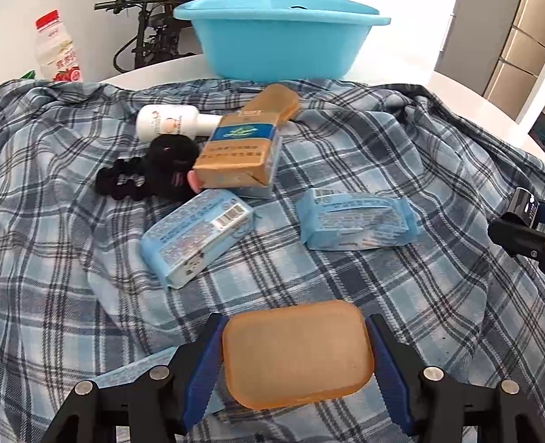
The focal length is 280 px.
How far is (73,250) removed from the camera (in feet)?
0.603

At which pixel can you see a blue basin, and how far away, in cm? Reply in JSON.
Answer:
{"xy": [281, 37], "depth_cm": 25.5}

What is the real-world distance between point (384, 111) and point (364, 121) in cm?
3.9

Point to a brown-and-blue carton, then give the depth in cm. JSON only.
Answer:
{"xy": [240, 154], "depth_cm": 18.9}

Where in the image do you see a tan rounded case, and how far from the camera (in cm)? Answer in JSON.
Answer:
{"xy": [297, 359], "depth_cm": 9.3}

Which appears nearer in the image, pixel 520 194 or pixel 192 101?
pixel 520 194

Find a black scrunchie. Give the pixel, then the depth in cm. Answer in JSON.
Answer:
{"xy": [153, 170], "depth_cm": 19.5}

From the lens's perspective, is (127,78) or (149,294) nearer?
(149,294)

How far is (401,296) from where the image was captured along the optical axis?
0.171 metres

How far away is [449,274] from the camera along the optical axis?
0.180 m

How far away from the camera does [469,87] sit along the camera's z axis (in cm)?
128.4

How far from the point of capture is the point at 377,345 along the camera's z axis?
9.0cm

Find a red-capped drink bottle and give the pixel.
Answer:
[56, 53]

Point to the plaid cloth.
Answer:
(27, 258)

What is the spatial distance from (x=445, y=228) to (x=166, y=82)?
426mm

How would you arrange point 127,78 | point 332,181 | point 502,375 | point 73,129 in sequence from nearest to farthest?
point 502,375 → point 332,181 → point 73,129 → point 127,78

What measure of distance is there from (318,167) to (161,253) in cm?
15.4

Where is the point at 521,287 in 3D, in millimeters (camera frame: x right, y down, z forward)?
(224, 54, 168)

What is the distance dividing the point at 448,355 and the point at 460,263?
8.3 cm

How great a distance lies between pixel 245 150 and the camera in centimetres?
19.2

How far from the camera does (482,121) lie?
13.70 inches

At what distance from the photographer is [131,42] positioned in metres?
1.037

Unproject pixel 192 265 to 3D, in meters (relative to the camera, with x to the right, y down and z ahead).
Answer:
(-0.052, 0.028, 0.173)
